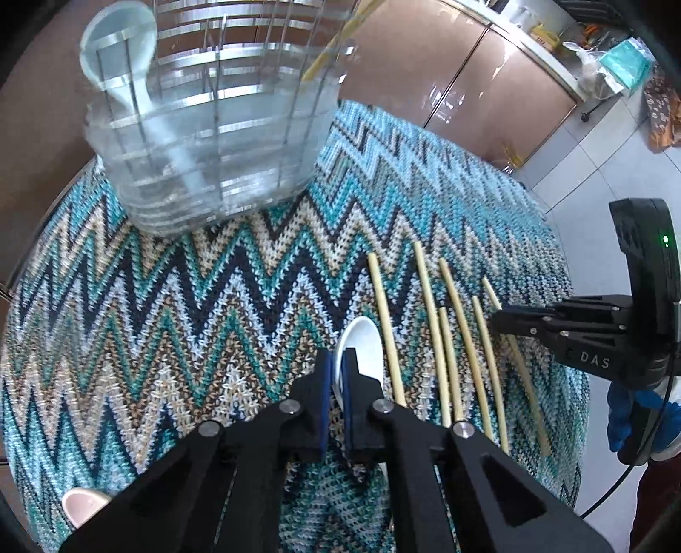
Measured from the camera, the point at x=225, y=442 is 0.062 m away.
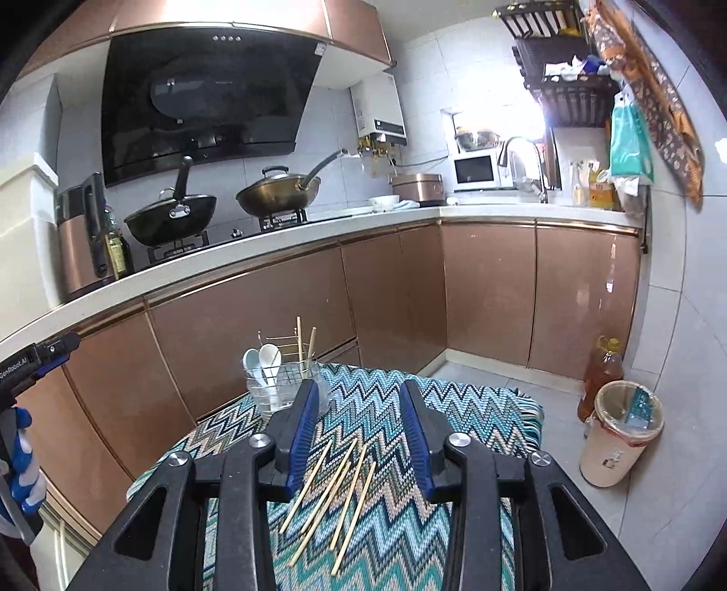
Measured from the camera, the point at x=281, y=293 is 0.719 m away.
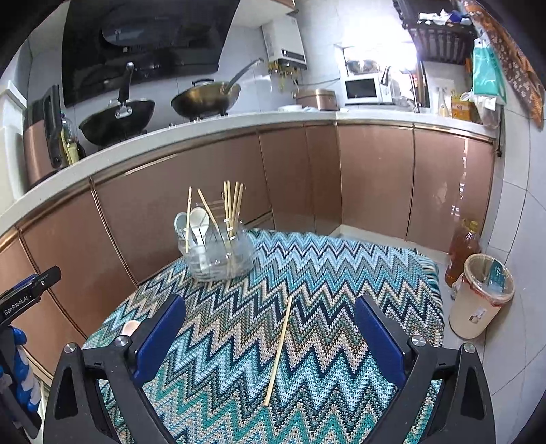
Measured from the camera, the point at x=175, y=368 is 0.252 m away.
